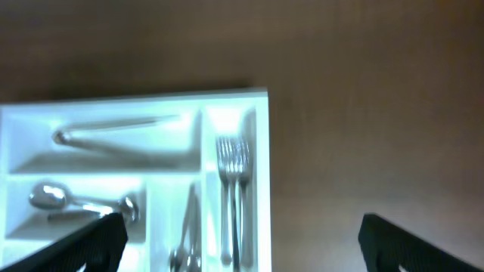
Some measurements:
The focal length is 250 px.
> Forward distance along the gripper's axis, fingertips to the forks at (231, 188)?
~242 mm.
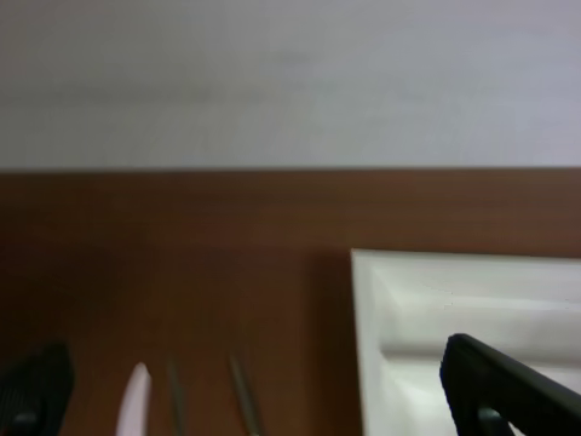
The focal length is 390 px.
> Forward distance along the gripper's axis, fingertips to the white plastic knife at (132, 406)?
~184 mm.
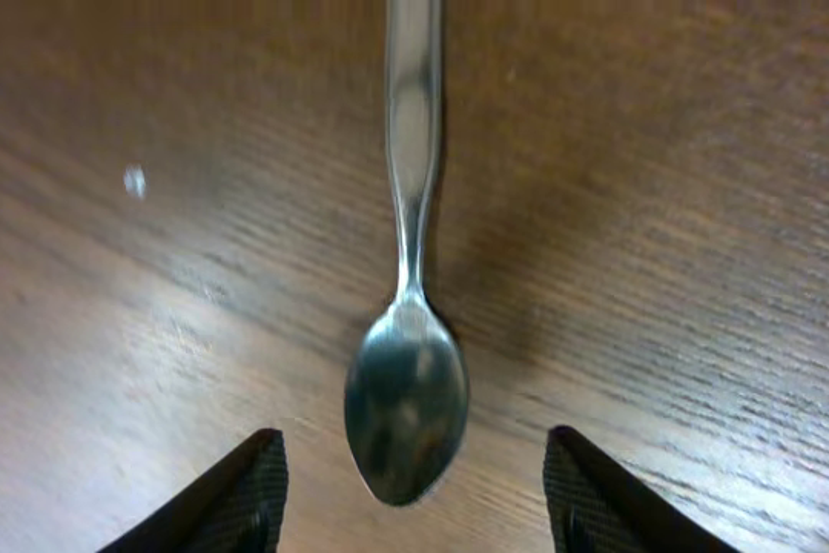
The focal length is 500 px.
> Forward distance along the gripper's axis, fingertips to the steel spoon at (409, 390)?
~13 mm.
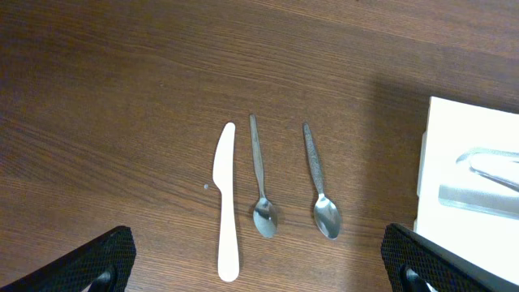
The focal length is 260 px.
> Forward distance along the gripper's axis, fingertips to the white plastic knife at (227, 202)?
~168 mm.
